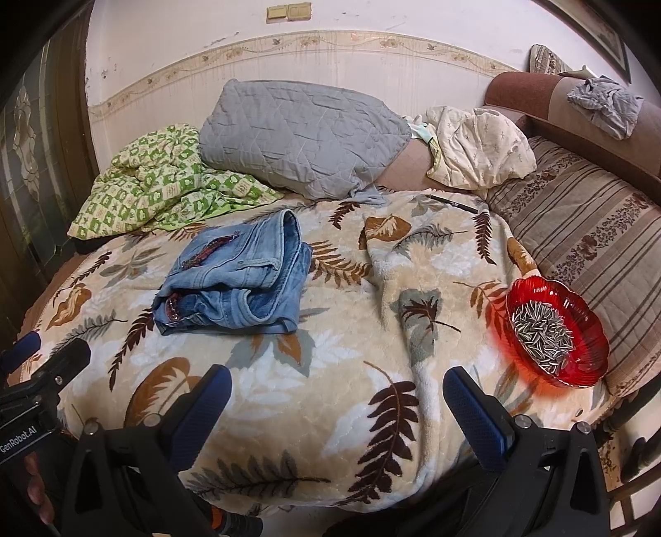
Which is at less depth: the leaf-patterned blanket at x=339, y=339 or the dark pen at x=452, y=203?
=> That's the leaf-patterned blanket.
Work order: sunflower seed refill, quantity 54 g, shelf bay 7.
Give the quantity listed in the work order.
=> The work order lists a quantity of 54 g.
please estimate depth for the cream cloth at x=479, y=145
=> 58.3cm, roughly.
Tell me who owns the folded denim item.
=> Can't tell from the photo.
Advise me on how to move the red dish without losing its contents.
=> Keep it level and lift gently.
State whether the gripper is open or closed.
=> The gripper is open.
